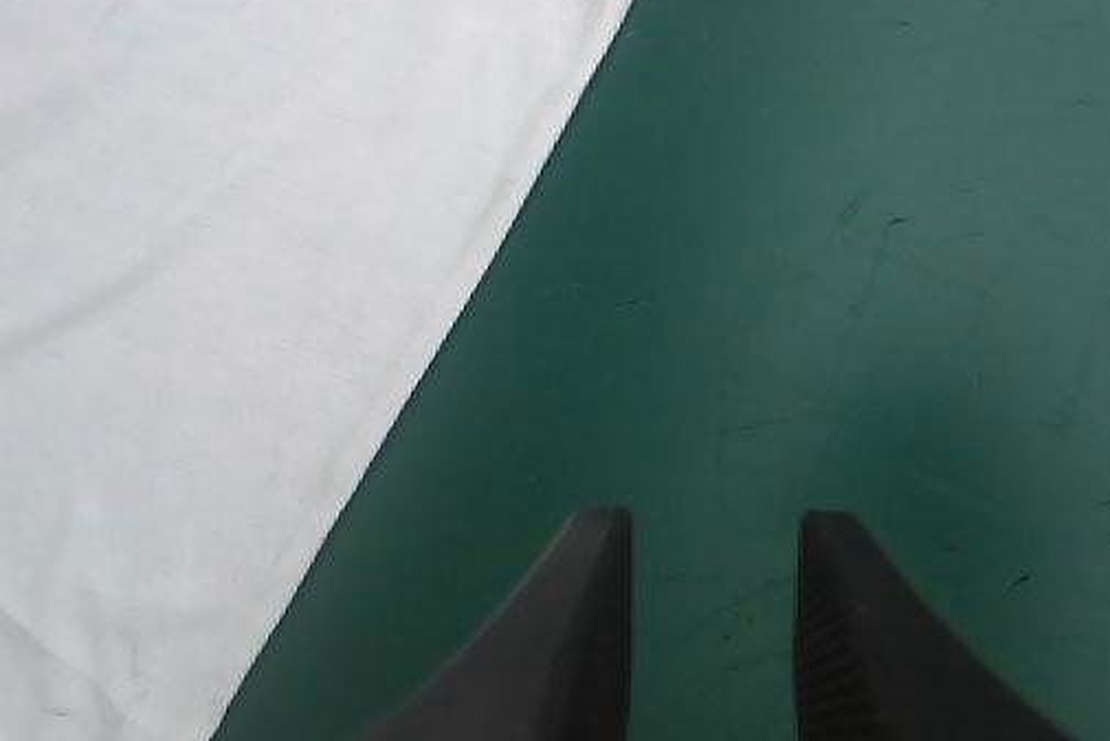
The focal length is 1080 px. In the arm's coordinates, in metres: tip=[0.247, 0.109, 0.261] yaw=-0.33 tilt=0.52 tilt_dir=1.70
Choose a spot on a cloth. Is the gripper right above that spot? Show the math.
Cloth: pixel (300, 56)
Where the gripper would land: (863, 487)
Offset right in the picture ≈ -0.178 m
Offset up in the picture ≈ 0.129 m
Picture right, in the arm's axes = (cos(yaw), sin(yaw)) = (cos(-0.33), sin(-0.33)) = (0.946, -0.324)
Picture up, in the arm's axes = (-sin(yaw), cos(yaw)) = (0.324, 0.946)
Move = offset right × picture right + offset up × picture up = -0.178 × (0.946, -0.324) + 0.129 × (0.324, 0.946) = (-0.127, 0.180) m
Goal = tip + move = (0.247, 0.109) + (-0.127, 0.180) = (0.120, 0.289) m
Length of the move = √((-0.127)² + 0.180²) = 0.220 m
Lined up (within 0.02 m)? 0.220 ≥ 0.02, so no
